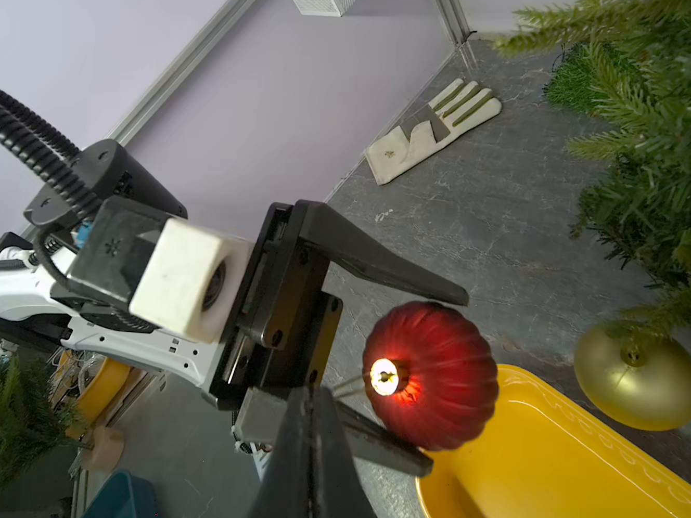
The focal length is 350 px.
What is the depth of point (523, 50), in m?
0.136
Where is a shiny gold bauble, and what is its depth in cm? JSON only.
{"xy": [641, 380], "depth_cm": 20.1}
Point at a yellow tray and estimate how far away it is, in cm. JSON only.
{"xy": [548, 473], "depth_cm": 34.2}
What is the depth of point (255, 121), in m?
0.692
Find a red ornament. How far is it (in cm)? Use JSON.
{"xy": [430, 369], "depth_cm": 13.2}
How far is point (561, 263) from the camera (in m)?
0.433
